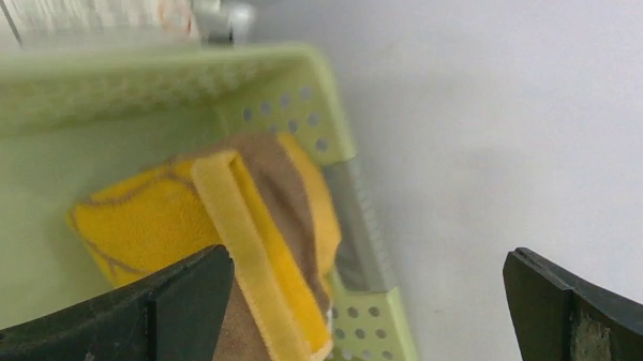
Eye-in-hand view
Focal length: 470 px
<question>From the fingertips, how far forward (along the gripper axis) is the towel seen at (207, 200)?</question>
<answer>Approximately 41 mm.</answer>
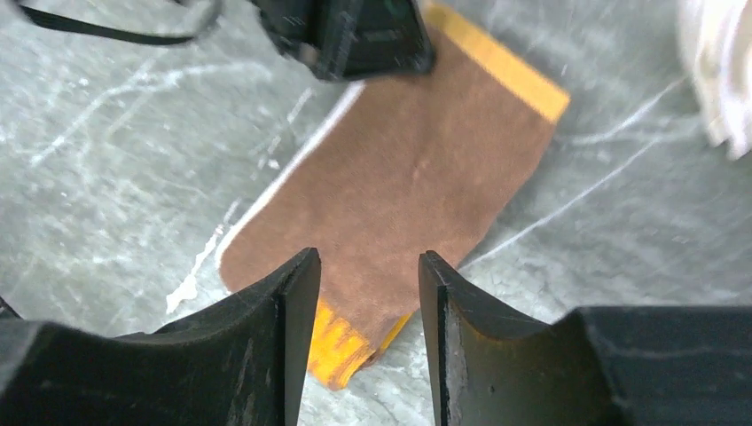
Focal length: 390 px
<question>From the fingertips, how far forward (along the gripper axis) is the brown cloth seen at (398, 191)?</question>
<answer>Approximately 92 mm.</answer>
